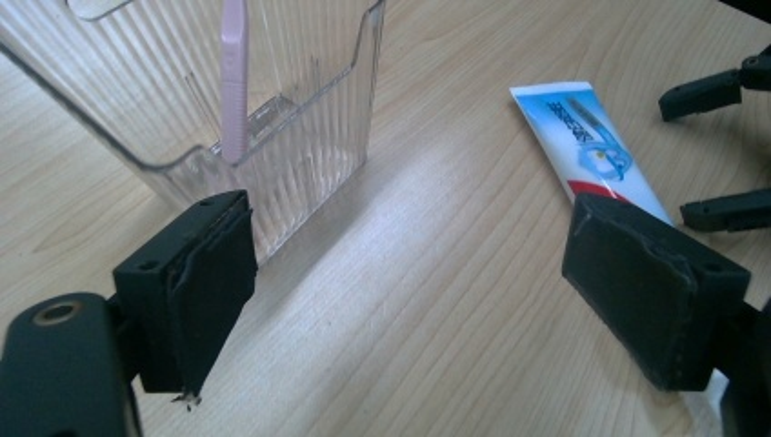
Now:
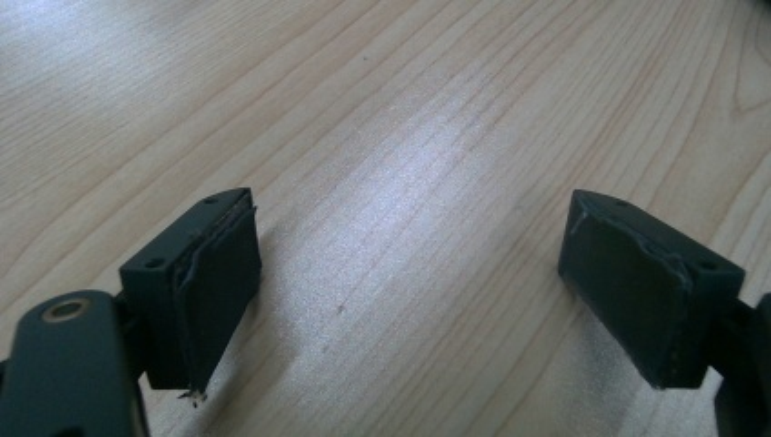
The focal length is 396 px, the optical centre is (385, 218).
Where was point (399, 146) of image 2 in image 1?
out of view
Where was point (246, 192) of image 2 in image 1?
on the gripper
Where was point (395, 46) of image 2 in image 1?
[388, 394]
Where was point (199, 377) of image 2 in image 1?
on the gripper
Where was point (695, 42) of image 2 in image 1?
[605, 381]
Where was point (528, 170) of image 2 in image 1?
out of view
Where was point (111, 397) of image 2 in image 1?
on the gripper
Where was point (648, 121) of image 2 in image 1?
out of view
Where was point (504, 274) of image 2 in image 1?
out of view
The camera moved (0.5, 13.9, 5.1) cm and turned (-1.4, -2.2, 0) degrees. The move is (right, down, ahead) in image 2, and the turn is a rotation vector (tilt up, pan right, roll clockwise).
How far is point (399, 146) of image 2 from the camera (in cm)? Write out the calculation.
In image 1: out of view, so can't triangulate
Estimated depth ≈ 12.0 cm
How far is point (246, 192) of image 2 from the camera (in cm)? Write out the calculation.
In image 1: it moves with the camera, so can't triangulate
Estimated depth ≈ 9.0 cm
